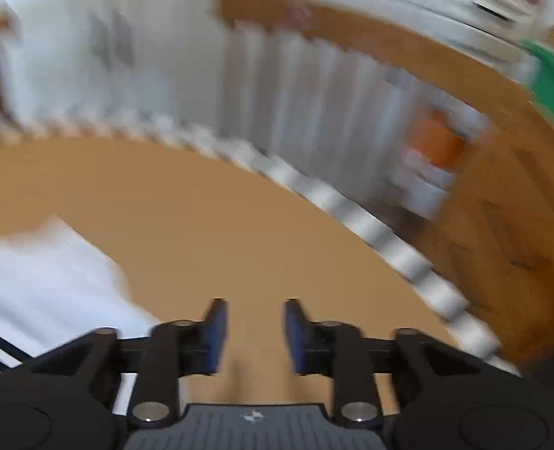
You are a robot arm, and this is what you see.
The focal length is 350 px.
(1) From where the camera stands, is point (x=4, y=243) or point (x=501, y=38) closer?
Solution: point (x=4, y=243)
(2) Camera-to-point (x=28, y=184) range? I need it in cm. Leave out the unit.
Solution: 25.4
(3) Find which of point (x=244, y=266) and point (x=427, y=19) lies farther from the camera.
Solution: point (x=427, y=19)
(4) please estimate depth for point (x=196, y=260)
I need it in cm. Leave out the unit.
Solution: 23.8
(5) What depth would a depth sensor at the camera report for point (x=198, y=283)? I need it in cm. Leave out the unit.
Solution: 22.6
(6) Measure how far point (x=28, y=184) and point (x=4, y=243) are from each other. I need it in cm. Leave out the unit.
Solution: 6.8
